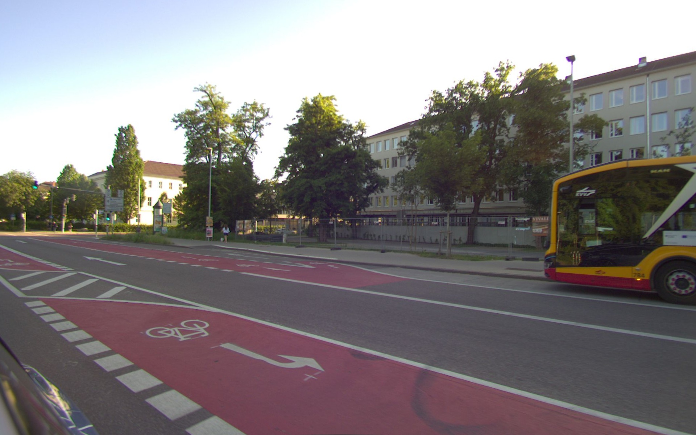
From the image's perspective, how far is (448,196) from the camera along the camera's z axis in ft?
58.2

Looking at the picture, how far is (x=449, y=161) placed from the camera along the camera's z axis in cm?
1759

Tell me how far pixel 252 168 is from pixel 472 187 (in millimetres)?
38688

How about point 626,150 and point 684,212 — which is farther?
point 626,150

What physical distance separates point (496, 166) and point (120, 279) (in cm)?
3902

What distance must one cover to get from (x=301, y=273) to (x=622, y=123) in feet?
139

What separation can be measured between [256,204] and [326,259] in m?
21.0

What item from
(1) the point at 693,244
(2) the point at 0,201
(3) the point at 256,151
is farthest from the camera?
(2) the point at 0,201

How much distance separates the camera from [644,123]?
37.0 m

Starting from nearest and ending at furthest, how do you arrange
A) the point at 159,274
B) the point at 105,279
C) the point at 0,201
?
the point at 105,279
the point at 159,274
the point at 0,201

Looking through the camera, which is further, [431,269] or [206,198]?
[206,198]

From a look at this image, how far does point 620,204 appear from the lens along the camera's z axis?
857cm

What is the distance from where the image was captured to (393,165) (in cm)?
6186

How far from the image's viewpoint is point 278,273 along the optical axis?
1163 cm

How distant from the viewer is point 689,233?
771cm

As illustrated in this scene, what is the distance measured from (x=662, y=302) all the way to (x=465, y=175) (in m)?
9.80

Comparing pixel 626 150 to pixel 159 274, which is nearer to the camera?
pixel 159 274

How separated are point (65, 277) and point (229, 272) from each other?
14.0 feet

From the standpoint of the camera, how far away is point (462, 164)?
1732cm

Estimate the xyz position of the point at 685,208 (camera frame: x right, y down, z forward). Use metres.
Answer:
(9.02, -0.20, 9.51)

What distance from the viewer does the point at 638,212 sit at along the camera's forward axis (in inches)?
325

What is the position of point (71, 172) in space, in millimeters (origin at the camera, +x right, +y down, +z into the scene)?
(-58635, -9312, 78358)

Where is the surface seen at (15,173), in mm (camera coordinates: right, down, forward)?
(-62855, -8028, 69478)
